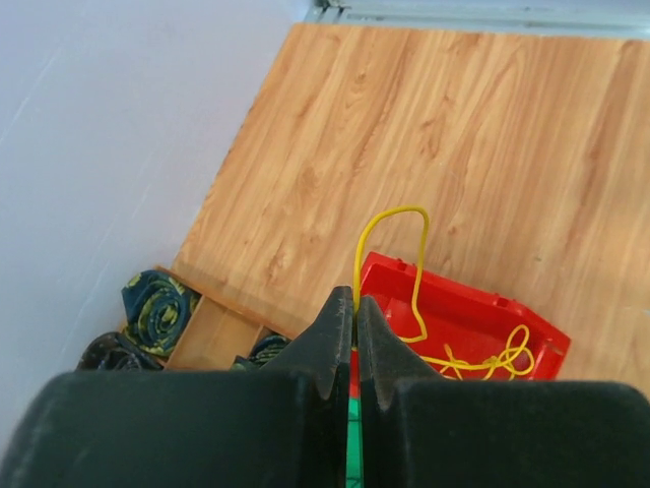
Which has more distance from the camera: point 459,331 or point 168,46?
point 168,46
Compute the depth of point 3,140 in camera coordinates. Report lengths in mm.
approximately 399 mm
For this image, determine the depth of point 404,26. Report lengths in mm.
approximately 577 mm
Which is nearer to us in this shot, point 576,167 or point 434,155?
point 576,167
What distance is there between point 576,167 and point 434,155? Report lengths in mm.
approximately 148 mm
Distance of point 218,316 from the lens? Report lengths in mm.
approximately 512 mm
